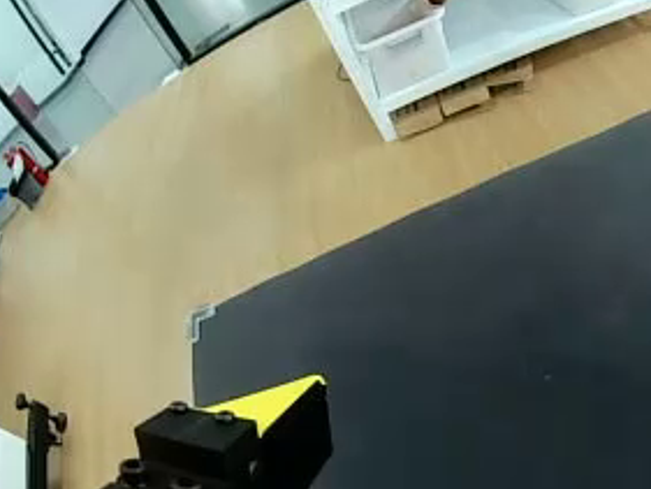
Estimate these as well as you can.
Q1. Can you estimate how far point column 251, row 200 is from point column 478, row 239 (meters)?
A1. 1.511 m

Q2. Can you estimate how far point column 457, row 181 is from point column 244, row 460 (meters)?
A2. 1.401 m

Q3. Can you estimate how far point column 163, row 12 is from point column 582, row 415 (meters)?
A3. 3.175 m

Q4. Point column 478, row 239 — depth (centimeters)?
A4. 39.8 cm

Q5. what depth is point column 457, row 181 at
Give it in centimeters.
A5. 140.4 cm

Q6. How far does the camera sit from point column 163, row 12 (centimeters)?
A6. 275.7 cm

